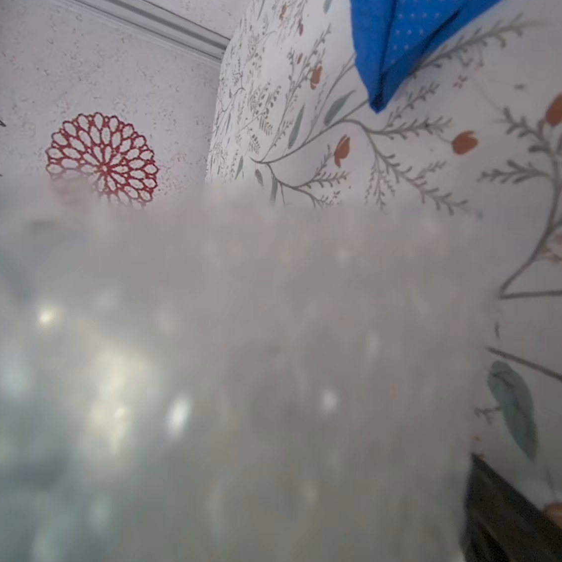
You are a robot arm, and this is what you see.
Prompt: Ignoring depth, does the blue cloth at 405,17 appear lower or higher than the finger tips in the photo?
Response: higher

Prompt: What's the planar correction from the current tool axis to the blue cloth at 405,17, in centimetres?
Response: 4.1 cm to the right, then 11.2 cm up

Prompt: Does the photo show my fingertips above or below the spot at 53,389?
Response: below

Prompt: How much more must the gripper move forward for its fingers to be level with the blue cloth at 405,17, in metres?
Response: 0.083 m

